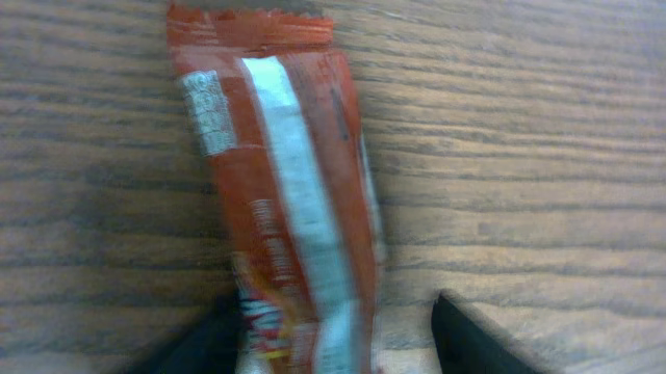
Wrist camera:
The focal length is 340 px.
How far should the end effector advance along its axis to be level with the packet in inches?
The packet is 0.5 in ahead.
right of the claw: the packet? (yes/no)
no
